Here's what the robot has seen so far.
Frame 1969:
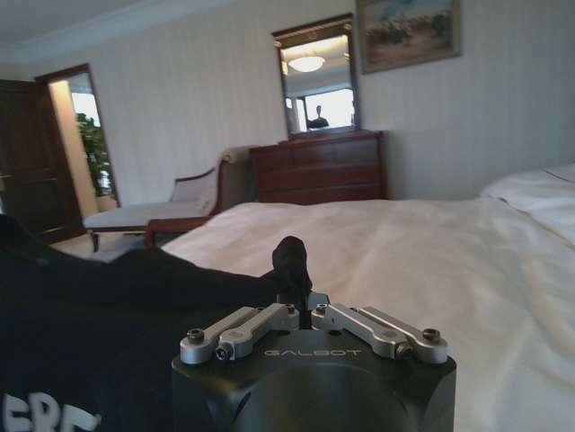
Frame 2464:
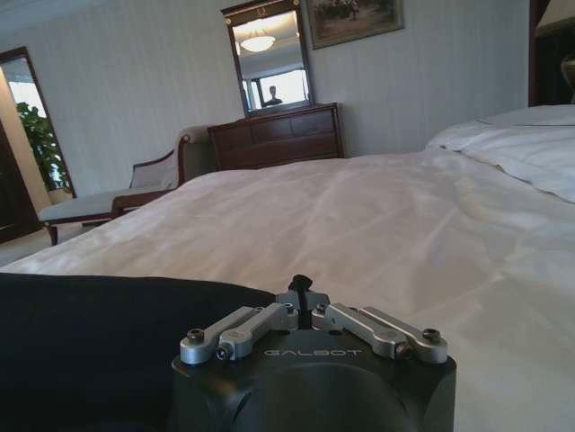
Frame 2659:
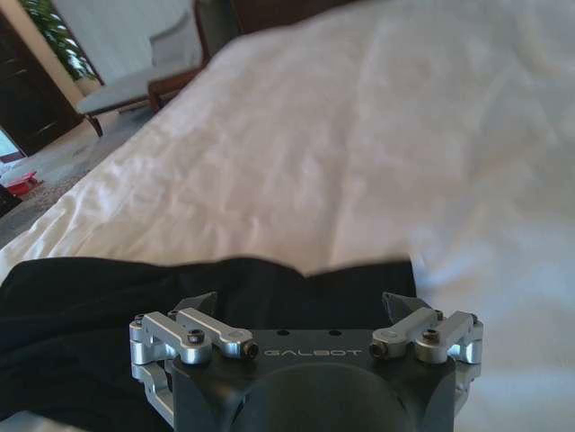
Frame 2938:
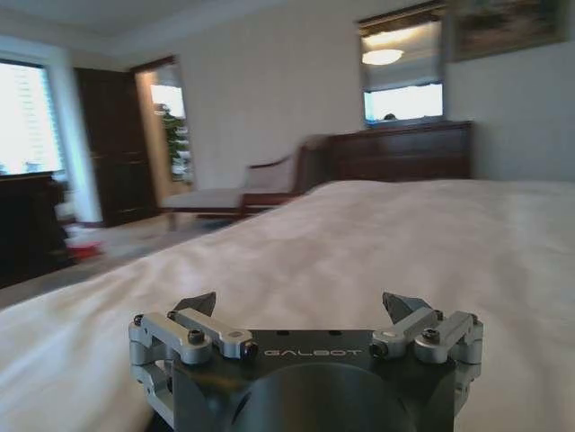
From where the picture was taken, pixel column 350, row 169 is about 3.1 metres away.
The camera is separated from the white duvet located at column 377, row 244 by 0.6 metres.
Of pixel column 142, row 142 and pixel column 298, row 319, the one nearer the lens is pixel column 298, row 319.
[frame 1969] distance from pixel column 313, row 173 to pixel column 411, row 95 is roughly 1.1 metres
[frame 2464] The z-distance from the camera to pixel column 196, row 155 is 3.2 metres.
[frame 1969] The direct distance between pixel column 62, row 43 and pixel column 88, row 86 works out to 0.5 metres.
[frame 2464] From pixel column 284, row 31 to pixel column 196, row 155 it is 1.4 metres.
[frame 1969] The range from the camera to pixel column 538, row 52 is 2.6 metres.
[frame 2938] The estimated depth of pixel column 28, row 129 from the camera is 4.0 metres.
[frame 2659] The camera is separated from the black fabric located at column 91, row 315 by 0.4 metres.
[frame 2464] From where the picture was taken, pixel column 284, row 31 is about 3.2 metres away.
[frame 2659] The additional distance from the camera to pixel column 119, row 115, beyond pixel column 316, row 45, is 3.2 metres.
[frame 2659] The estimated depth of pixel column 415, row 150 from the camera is 0.5 metres.
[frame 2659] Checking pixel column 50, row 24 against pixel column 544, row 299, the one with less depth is pixel column 544, row 299.
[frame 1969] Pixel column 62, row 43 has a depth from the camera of 4.1 metres.
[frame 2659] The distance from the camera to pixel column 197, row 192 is 0.6 metres.
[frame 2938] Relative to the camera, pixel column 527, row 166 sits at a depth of 2.9 metres.
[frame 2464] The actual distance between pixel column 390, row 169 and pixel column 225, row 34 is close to 3.0 metres.
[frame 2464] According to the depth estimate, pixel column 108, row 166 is 4.0 metres from the camera.
